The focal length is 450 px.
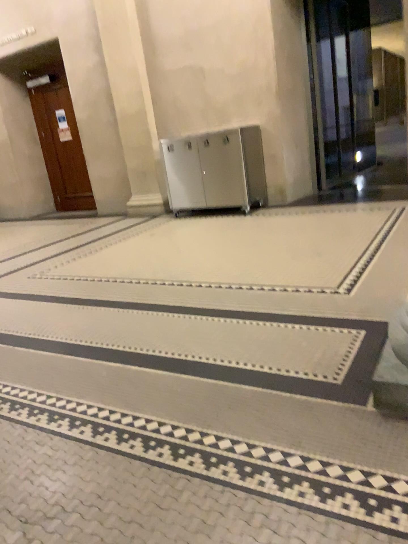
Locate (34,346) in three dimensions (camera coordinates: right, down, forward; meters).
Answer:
(-0.97, 0.46, 2.59)

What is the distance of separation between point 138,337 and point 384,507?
1554mm

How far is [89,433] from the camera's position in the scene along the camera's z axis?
5.64 ft

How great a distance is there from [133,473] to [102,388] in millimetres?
609

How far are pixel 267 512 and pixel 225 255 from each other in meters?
2.72

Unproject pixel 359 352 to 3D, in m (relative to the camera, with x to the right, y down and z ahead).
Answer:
(0.68, 0.38, 1.97)

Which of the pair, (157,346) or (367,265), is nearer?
(157,346)

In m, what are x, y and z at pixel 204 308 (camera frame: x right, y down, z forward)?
(0.01, 0.26, 2.78)

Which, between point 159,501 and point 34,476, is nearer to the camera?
point 159,501

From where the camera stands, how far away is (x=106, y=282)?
3.59 m

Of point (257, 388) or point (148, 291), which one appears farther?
point (148, 291)

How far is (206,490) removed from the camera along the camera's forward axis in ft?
4.43

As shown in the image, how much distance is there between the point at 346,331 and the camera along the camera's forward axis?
219 centimetres

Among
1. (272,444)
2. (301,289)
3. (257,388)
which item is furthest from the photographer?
(301,289)

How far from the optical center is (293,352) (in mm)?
2080

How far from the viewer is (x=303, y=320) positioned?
239cm

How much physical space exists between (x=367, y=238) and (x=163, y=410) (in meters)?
2.63

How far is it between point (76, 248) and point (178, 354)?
3.10 meters

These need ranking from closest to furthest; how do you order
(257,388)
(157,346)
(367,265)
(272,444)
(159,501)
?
(159,501)
(272,444)
(257,388)
(157,346)
(367,265)

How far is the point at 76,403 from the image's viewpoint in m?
1.94

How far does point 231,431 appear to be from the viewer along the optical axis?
1611mm

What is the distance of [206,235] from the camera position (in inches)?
186

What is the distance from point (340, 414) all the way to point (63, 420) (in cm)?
107
